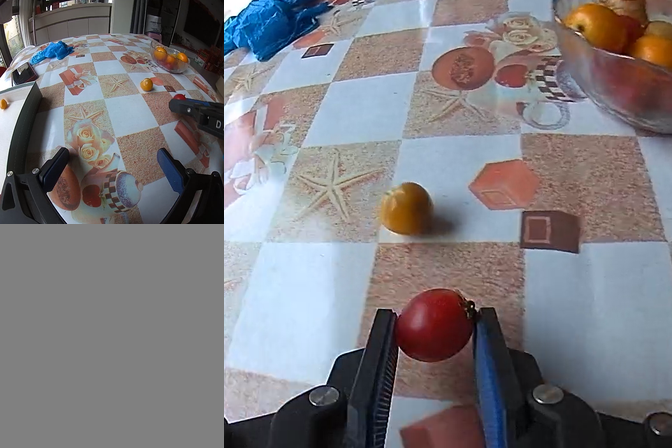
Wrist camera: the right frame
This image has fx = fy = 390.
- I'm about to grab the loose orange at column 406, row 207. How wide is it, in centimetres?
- 2.2 cm.
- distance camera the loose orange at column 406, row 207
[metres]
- 0.160 m.
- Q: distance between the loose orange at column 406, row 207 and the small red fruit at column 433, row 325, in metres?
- 0.064 m.
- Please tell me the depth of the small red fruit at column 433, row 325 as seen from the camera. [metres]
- 0.109 m.
